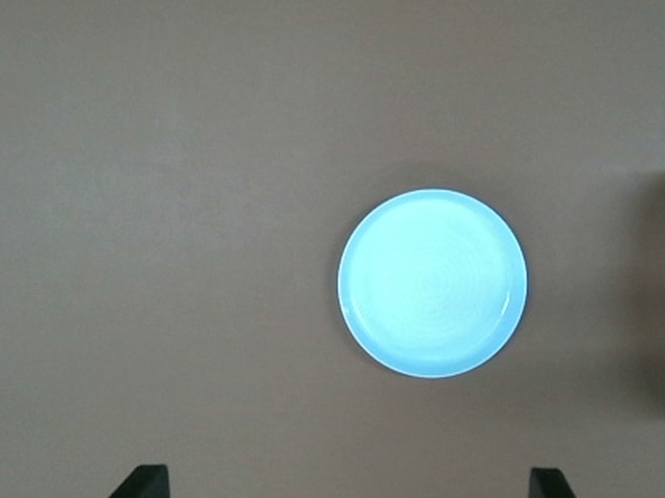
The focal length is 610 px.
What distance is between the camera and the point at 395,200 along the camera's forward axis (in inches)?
23.47

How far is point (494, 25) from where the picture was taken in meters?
0.604

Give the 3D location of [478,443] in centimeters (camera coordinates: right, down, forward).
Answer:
(15.1, 20.2, 61.2)

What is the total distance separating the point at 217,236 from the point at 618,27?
0.455 metres

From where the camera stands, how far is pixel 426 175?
0.610 metres

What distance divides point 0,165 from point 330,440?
430 mm

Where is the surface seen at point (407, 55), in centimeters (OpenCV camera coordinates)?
(7.6, -19.2, 61.0)

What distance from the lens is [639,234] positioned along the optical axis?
1.961ft

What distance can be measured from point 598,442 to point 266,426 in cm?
34.4

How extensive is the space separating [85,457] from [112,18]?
0.443 meters

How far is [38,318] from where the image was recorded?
25.10 inches

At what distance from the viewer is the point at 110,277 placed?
24.88 inches

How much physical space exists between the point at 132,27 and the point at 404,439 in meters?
0.494

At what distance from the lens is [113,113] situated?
629 mm

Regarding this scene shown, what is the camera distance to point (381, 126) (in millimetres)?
612

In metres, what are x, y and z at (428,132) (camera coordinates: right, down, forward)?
(0.097, -0.116, 0.610)

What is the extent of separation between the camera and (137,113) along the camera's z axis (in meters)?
0.627

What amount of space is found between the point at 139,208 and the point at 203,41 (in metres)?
0.177
